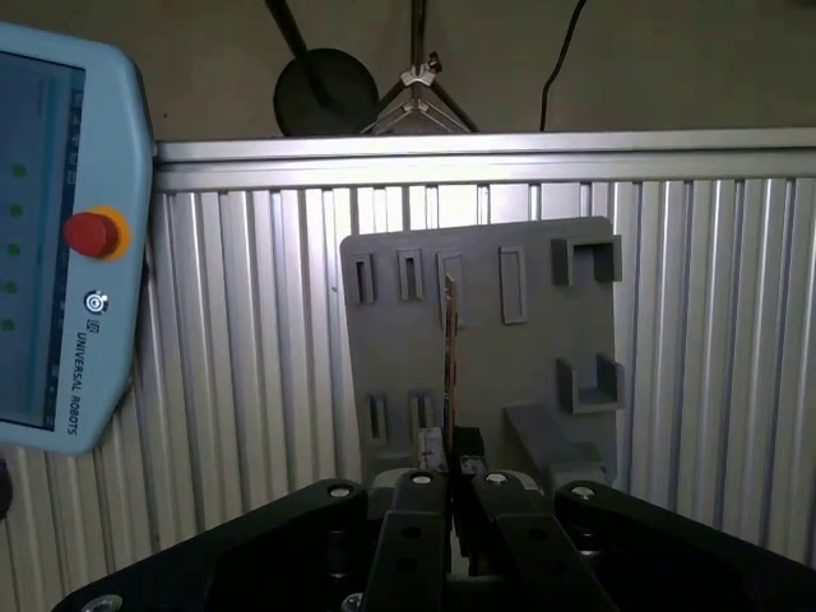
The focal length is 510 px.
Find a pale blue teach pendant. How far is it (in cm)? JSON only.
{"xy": [56, 231], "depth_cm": 35.0}
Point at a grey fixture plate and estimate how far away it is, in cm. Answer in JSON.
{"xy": [510, 356], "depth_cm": 39.4}
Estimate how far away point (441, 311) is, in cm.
37.9
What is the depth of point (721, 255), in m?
0.391
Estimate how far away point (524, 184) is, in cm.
38.4
